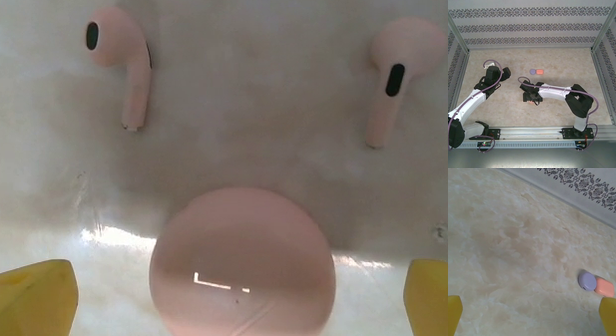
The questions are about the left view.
The z-distance from the camera to the round pink charging case at (241, 275) is 10 cm.
